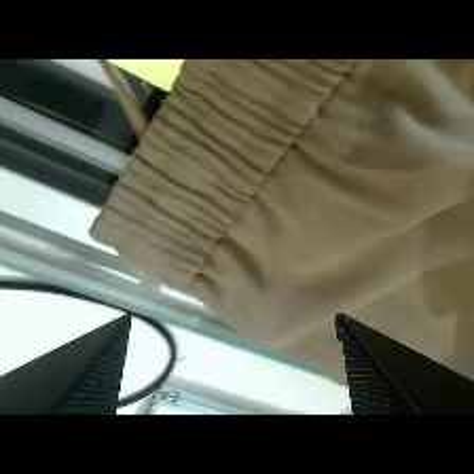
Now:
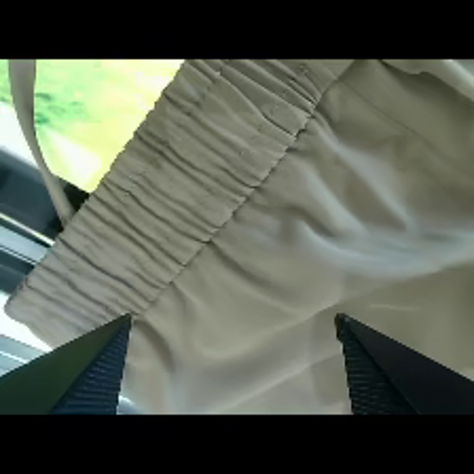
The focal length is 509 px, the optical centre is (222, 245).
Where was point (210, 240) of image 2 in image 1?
[294, 143]
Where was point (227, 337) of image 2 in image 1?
[319, 250]
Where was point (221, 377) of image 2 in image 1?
[314, 293]
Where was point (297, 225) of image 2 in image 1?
[395, 115]
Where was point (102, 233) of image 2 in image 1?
[177, 145]
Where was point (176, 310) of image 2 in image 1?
[262, 223]
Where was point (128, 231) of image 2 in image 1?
[204, 141]
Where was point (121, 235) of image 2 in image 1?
[197, 146]
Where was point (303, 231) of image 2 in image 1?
[403, 122]
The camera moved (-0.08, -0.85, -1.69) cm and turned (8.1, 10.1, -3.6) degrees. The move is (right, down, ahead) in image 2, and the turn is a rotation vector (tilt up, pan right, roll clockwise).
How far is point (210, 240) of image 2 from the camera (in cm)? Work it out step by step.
Same point in image 1: (294, 143)
Lens distortion: small
Without the rotation = (294, 143) rotated by (-8.1, -10.1, 3.6) degrees = (207, 219)
Disparity in y = 219 - 240 = -21 px
Pixels from centre = 219 - 245 = -26 px
Depth = (focal length · move down - pixels from centre · move ahead) / disparity = (509 · (-0.85) - (-26) · (-1.69)) / (-21) = (-432.65 - 43.94) / (-21) = -476.59 / (-21) = 22.7 cm
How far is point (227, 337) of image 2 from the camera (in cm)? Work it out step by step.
Same point in image 1: (319, 250)
Lens distortion: small
Without the rotation = (319, 250) rotated by (-8.1, -10.1, 3.6) degrees = (226, 325)
Disparity in y = 325 - 337 = -12 px
Pixels from centre = 325 - 245 = 80 px
Depth = (focal length · move down - pixels from centre · move ahead) / disparity = (509 · (-0.85) - 80 · (-1.69)) / (-12) = (-432.65 - (-135.2)) / (-12) = -297.45 / (-12) = 24.8 cm
